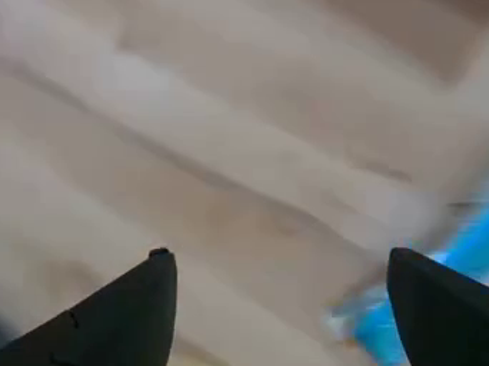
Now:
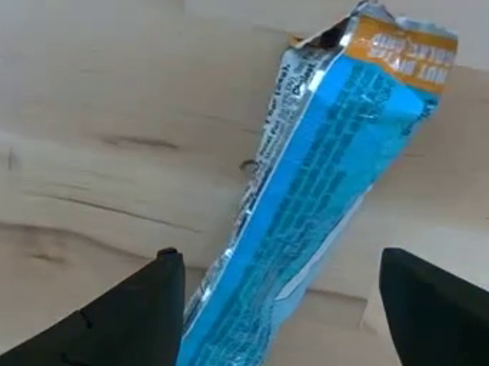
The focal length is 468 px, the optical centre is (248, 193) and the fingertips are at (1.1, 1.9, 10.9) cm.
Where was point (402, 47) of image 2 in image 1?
out of view
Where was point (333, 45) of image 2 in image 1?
out of view
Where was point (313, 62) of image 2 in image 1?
out of view
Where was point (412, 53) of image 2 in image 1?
out of view
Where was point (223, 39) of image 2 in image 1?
[466, 118]
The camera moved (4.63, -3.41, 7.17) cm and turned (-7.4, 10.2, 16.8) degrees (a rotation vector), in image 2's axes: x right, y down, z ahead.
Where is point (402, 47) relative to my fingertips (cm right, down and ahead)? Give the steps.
In image 1: out of view, so can't triangulate
Depth ≈ 9.6 cm
Right of the camera = (x − centre x) × depth / focal length = (402 − 248) × 9.6 / 468 = 3.2 cm
Down from the camera = (y − centre y) × depth / focal length = (47 − 193) × 9.6 / 468 = -3.0 cm
From the fingertips = (right, down, depth) − fingertips = (3.2, -3.0, 9.6) − (1.1, 1.9, 10.9) = (2.1, -4.9, -1.3) cm
Between the fingers? no
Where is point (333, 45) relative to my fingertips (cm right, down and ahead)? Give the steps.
In image 1: out of view, so can't triangulate
Depth ≈ 9.8 cm
Right of the camera = (x − centre x) × depth / focal length = (333 − 248) × 9.8 / 468 = 1.8 cm
Down from the camera = (y − centre y) × depth / focal length = (45 − 193) × 9.8 / 468 = -3.1 cm
From the fingertips = (right, down, depth) − fingertips = (1.8, -3.1, 9.8) − (1.1, 1.9, 10.9) = (0.7, -5.0, -1.1) cm
Between the fingers? no
